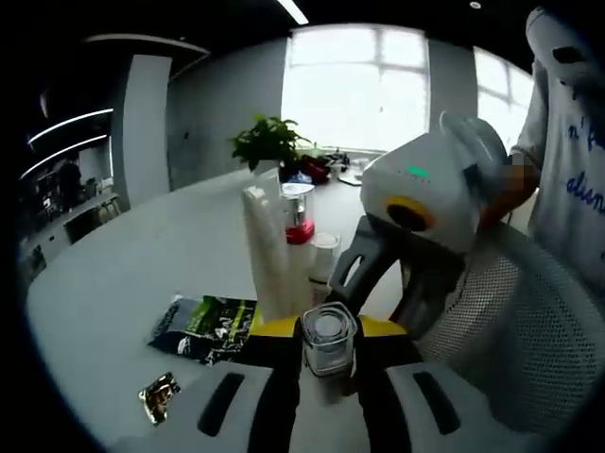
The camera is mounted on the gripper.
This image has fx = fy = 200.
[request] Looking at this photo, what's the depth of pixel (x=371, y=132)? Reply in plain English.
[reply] Pixel (x=371, y=132) appears at a camera distance of 212.1 centimeters.
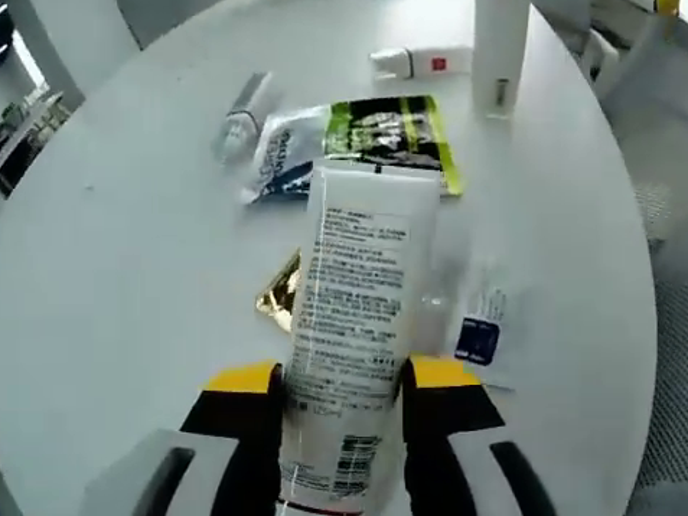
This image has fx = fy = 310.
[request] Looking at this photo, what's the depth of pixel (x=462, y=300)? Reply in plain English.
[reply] Pixel (x=462, y=300) appears at a camera distance of 15.9 centimeters.
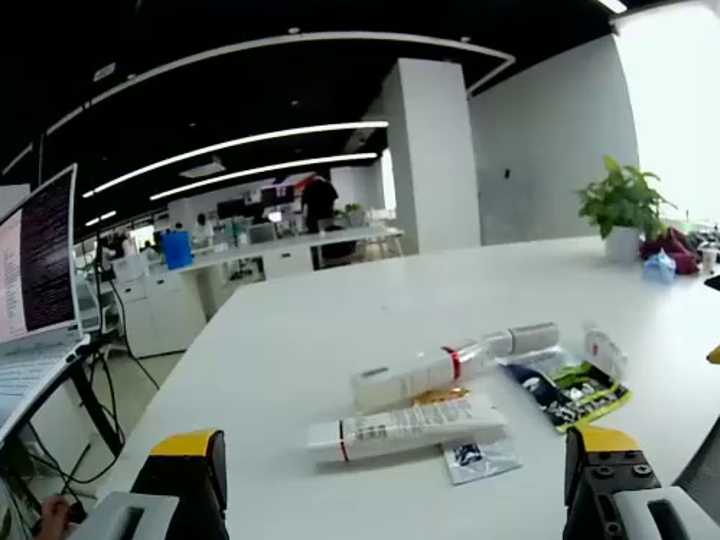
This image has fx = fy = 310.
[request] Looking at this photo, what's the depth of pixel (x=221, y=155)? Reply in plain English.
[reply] Pixel (x=221, y=155) appears at a camera distance of 503.6 centimeters.
